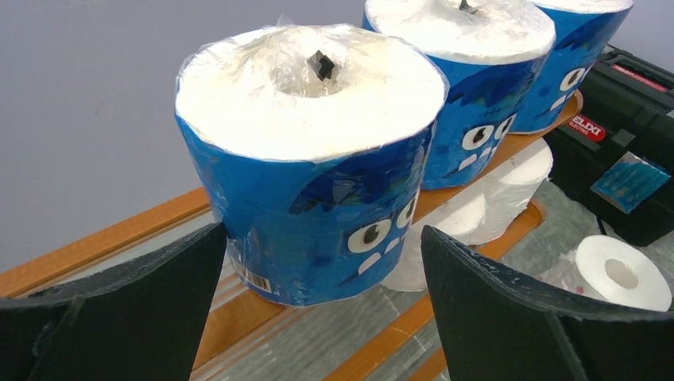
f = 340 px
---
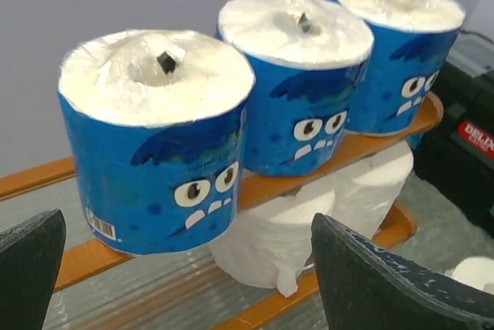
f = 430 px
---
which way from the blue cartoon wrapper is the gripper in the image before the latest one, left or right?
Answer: left
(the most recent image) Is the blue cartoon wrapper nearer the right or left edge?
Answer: left
